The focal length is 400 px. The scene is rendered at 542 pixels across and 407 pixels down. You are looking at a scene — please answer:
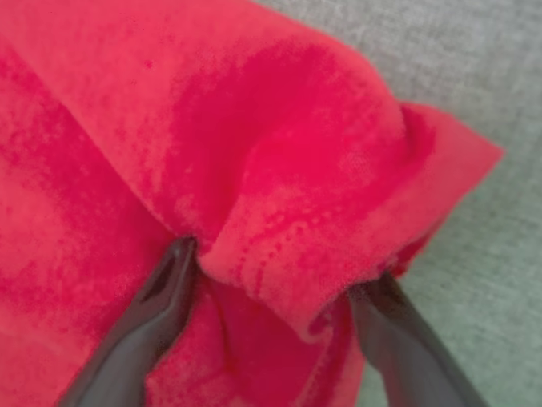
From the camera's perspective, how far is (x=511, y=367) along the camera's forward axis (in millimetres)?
89

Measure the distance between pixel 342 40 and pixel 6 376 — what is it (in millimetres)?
130

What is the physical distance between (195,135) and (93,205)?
37 millimetres

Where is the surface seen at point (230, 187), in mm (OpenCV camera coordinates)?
(-10, -4, 95)

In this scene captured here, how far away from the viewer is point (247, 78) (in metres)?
0.086

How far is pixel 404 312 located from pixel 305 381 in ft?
0.111

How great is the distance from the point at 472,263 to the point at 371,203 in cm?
2.8

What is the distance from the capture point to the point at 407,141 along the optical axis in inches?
3.26

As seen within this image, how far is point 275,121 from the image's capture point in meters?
0.089

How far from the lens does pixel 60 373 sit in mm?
109

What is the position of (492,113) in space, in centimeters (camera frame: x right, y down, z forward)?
(4.6, -1.9, 8.3)

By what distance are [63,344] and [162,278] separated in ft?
0.156

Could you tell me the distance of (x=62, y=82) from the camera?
0.326 ft

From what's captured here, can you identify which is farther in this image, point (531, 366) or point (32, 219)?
point (32, 219)

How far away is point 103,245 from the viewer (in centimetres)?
10.5

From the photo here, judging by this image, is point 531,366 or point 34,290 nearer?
point 531,366

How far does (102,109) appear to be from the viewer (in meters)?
0.097

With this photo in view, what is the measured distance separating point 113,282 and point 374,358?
0.071 meters

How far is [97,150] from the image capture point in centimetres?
10.2

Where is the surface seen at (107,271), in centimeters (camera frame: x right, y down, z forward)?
(-4.5, 1.8, 10.6)
